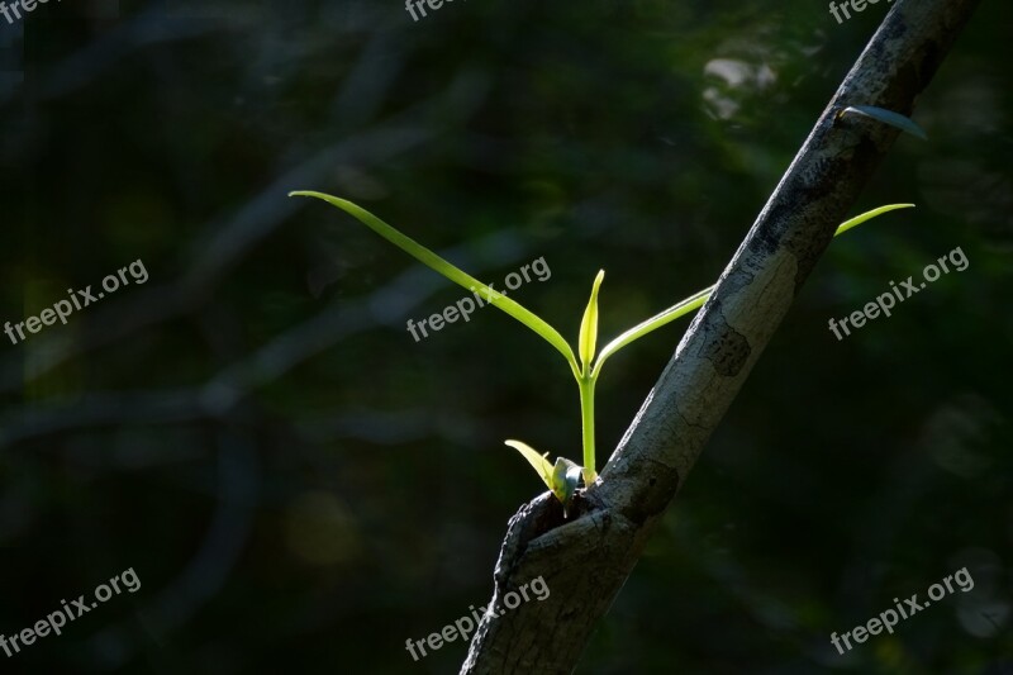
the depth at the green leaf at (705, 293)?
38.9 cm.
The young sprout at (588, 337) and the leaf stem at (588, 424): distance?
4.1 cm.
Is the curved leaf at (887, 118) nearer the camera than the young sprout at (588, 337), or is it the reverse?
The curved leaf.
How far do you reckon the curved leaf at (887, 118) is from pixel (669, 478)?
9.4 cm.
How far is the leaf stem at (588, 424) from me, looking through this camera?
37.3 cm.
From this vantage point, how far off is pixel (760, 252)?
35.9 cm.
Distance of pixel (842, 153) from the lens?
35.8 cm.
